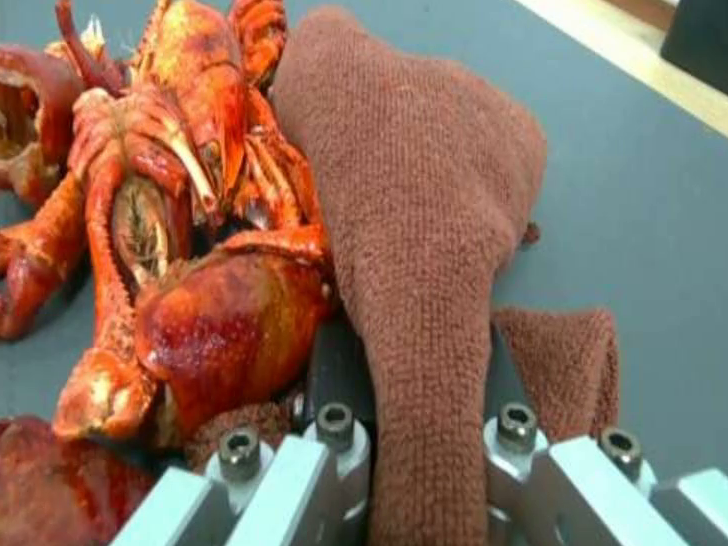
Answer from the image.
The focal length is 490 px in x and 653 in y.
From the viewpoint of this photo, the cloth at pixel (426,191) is 12.1 cm away.
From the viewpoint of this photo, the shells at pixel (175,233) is 13.6 cm away.
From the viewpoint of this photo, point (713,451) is 15.5 cm away.
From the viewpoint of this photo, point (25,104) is 15.8 cm away.
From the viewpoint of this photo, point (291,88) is 15.1 cm away.
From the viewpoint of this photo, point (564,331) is 14.4 cm away.
